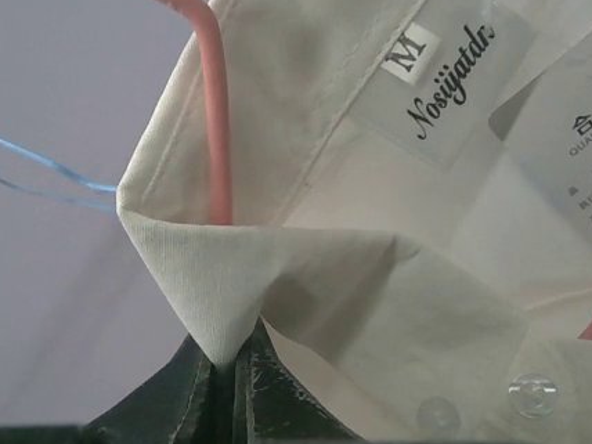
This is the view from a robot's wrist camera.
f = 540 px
Q1. What distance is there between point (589, 109) and point (523, 197)? Give it in mm. Answer in a sentence.
A1. As the crow flies, point (589, 109) to point (523, 197) is 24 mm.

Q2. For my depth test, please say which of point (589, 109) and point (188, 419) is the farther object. Answer in a sentence.
A2. Seen from the camera, of point (589, 109) and point (188, 419) the further one is point (589, 109).

Q3. the depth at point (419, 318)? Give it in mm. Answer in a sentence.
A3. Along the camera's viewing axis, point (419, 318) is 138 mm out.

Q4. Along the viewing direction, how far away is point (523, 197)? Give it in mm. Answer in a sentence.
A4. Point (523, 197) sits 136 mm from the camera.

Q5. Is point (24, 107) more remote from the camera than point (300, 53)?
A5. yes

Q6. What is the depth value of point (408, 31)? Give it in mm. Answer in a sentence.
A6. Relative to the camera, point (408, 31) sits at a depth of 109 mm.

Q7. Measure how far point (24, 107) and point (419, 318) are from each other. Give it in mm. Answer in a sentence.
A7. Going straight from point (24, 107) to point (419, 318) covers 531 mm.

